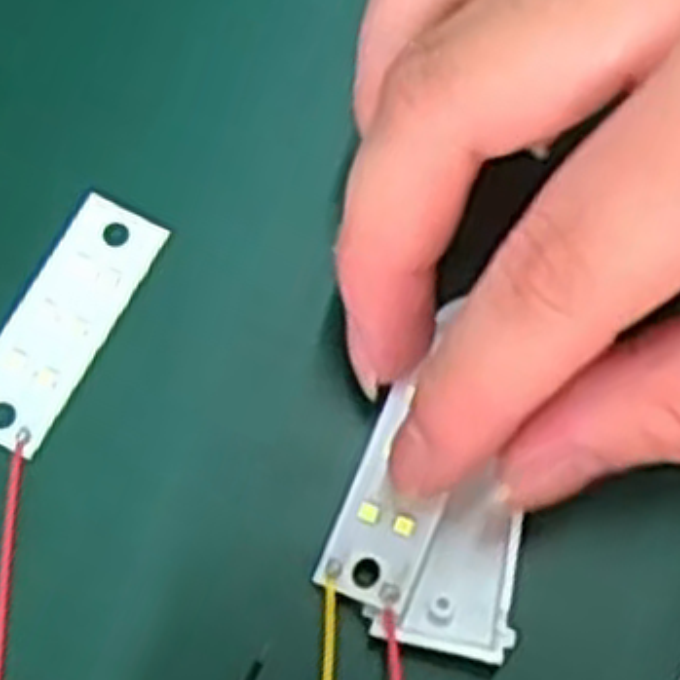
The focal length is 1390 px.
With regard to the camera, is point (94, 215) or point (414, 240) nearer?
point (414, 240)

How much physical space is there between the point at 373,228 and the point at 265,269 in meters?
0.038

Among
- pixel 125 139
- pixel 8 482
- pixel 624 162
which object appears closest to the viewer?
pixel 624 162

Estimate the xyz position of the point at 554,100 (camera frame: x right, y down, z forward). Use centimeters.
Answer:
(2.9, -3.3, 19.2)

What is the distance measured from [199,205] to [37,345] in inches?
1.48

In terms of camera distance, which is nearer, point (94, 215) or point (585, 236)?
point (585, 236)

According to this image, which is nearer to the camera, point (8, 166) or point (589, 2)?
point (589, 2)

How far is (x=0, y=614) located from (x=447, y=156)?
100 mm

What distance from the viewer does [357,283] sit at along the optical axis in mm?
211

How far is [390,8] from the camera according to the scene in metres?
0.206

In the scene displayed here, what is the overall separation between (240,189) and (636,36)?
84mm

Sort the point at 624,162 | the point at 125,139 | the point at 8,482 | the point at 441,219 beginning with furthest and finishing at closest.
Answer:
the point at 125,139, the point at 8,482, the point at 441,219, the point at 624,162

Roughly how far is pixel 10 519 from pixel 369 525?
0.188ft

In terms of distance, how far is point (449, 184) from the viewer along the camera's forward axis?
0.199 m

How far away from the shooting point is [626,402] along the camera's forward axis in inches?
7.97

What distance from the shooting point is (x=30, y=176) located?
0.798 feet

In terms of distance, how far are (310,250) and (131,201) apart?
0.033 meters

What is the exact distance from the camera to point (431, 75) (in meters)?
0.193

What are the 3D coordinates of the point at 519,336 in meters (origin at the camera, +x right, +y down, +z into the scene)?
(0.024, -0.001, 0.190)

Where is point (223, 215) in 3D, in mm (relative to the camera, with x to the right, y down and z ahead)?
(-21, -22, 243)

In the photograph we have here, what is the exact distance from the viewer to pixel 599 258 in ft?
0.595

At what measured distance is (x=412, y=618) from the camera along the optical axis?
216 mm

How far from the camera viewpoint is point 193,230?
24.1cm
